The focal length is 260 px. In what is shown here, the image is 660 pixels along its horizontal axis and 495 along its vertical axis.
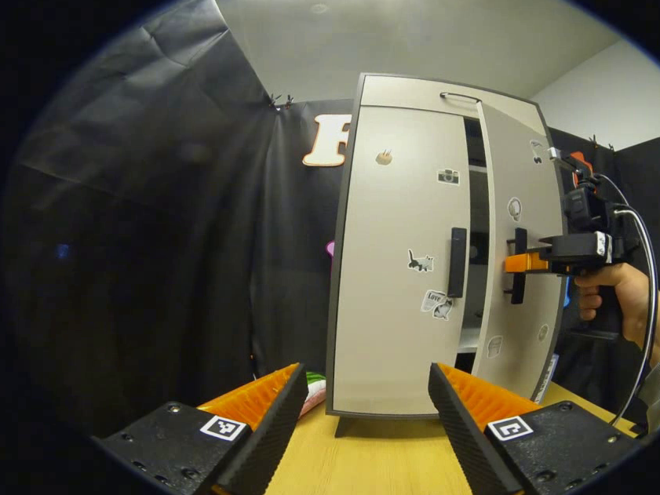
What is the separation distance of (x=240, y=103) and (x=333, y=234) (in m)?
0.661

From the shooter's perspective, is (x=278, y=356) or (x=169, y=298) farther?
(x=278, y=356)

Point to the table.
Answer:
(370, 472)

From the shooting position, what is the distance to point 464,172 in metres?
0.448

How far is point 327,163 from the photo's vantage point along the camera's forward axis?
92.6 centimetres

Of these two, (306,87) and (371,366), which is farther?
(306,87)

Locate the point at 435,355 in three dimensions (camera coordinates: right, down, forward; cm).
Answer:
(20.4, 24.7, 42.6)

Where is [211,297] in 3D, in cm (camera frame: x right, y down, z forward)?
(-38.5, 17.5, 73.0)

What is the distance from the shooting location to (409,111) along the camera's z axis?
488mm

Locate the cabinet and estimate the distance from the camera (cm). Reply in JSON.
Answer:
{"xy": [417, 96], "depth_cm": 49.1}

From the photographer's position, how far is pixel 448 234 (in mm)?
442

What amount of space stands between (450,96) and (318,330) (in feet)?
3.226

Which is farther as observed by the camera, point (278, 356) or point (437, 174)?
point (278, 356)

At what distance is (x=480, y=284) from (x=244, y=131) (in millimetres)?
1028

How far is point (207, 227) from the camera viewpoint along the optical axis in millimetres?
696

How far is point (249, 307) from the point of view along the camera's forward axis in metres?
0.974

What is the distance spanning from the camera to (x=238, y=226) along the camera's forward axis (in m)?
0.876

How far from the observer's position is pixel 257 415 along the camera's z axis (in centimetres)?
8.3

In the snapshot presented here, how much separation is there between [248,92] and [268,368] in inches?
49.13
